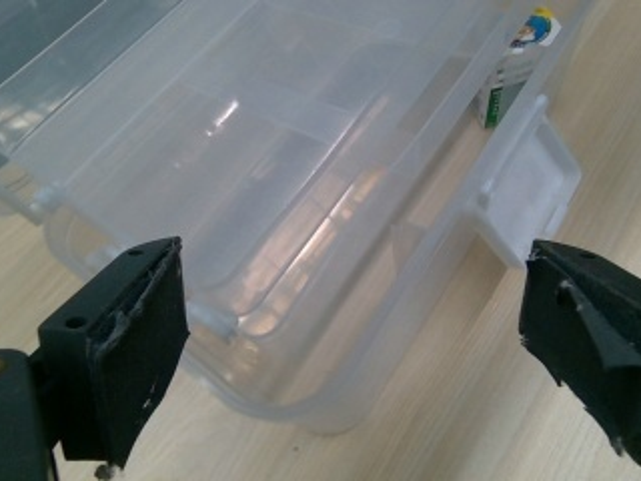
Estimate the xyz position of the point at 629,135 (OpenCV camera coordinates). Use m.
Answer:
(0.215, -0.073, 0.302)

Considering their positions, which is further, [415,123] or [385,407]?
[415,123]

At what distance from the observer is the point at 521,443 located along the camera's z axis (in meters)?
0.222

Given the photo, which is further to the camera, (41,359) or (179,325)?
(179,325)

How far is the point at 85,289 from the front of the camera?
0.075 meters

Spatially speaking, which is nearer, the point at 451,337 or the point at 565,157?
the point at 565,157

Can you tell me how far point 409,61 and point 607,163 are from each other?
0.182 meters

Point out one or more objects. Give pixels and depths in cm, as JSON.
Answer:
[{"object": "small sticker", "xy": [531, 31], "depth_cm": 27.6}]

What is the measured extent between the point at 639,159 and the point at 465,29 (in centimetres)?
18.9

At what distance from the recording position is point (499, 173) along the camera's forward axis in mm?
191

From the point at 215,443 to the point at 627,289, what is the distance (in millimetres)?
238

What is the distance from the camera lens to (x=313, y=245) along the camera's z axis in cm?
30.7

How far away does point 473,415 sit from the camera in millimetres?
233

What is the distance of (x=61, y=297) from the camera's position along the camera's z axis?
0.327 m

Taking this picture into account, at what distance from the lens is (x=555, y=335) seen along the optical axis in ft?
0.285

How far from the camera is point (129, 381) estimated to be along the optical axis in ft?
0.241

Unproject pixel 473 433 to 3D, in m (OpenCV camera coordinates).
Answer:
(0.081, 0.102, 0.229)

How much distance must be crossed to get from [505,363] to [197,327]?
0.193 metres
